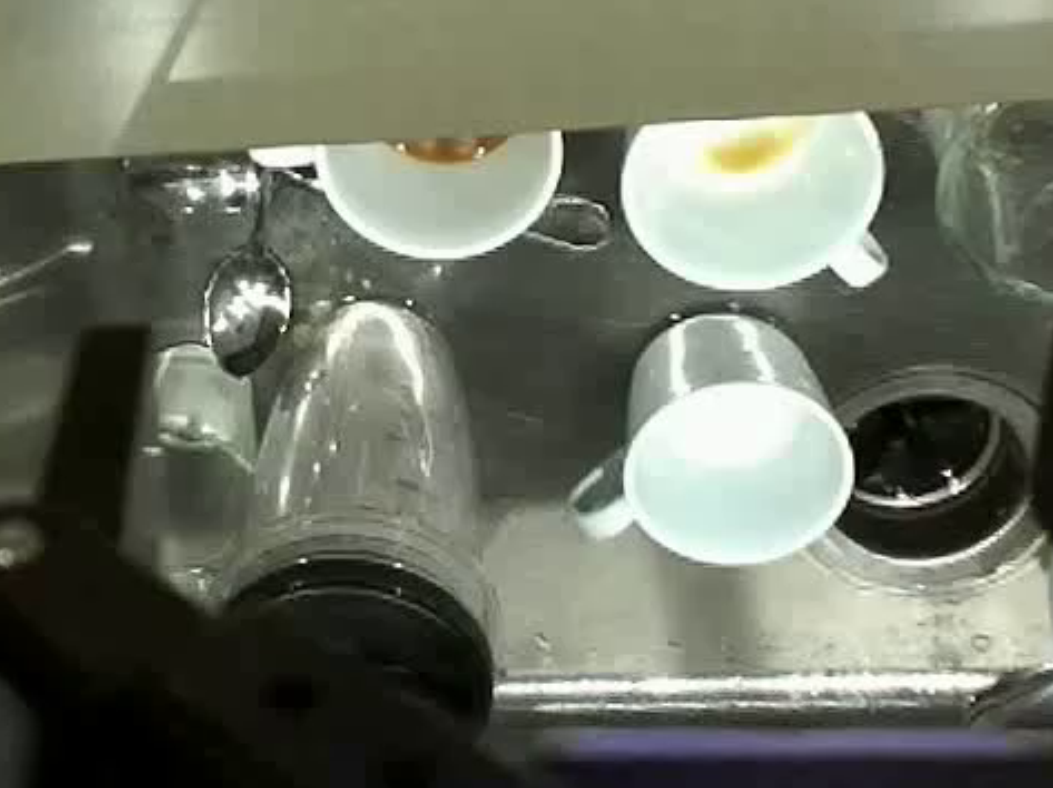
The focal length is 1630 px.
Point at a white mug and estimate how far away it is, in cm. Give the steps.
Pixel: (724, 479)
Endpoints: (682, 554), (787, 338)
Span in pixels = sqrt((787 - 682)^2 + (554 - 338)^2) = 240 px
True span: about 9.9 cm
Depth = focal length * true span / span in pixels = 1630 * 9.9 / 240 = 67.2 cm
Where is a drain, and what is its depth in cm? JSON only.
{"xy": [931, 530], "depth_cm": 74.2}
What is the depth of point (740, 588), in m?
0.755
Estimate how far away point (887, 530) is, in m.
0.744
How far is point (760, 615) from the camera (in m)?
0.762
